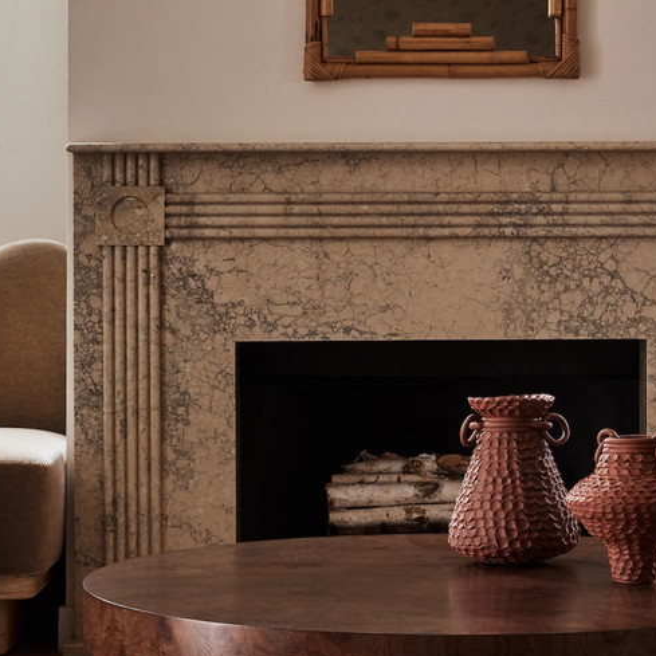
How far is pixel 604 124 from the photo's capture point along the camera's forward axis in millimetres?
3893

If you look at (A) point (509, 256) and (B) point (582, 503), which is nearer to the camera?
(B) point (582, 503)

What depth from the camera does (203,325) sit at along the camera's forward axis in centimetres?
399

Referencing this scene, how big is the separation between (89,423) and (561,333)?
3.84 feet

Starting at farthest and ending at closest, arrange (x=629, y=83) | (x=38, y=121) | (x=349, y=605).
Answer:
(x=38, y=121) → (x=629, y=83) → (x=349, y=605)

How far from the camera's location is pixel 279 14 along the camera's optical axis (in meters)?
3.93

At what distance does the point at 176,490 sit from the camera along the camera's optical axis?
399 cm

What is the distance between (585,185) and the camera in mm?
3906

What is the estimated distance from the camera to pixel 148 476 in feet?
13.1

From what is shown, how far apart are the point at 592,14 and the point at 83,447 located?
5.34 feet

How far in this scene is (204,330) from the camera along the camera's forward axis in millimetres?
3985

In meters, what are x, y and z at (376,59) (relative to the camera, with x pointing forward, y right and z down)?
(3.91, 0.12, -0.65)

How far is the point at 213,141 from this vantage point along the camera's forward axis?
3926 millimetres

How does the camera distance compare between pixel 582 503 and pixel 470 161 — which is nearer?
pixel 582 503

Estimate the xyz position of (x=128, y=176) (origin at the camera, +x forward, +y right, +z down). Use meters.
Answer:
(3.95, -0.48, -0.37)

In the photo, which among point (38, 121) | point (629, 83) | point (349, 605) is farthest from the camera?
point (38, 121)

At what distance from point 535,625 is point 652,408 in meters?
2.07

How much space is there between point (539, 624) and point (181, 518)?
2150mm

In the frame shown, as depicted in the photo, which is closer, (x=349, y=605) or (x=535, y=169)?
(x=349, y=605)

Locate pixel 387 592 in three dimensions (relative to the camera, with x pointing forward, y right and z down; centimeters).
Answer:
(218, 8, 35)

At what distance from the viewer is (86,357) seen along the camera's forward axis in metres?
3.99

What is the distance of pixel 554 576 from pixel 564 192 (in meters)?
1.76

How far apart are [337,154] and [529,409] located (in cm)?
170
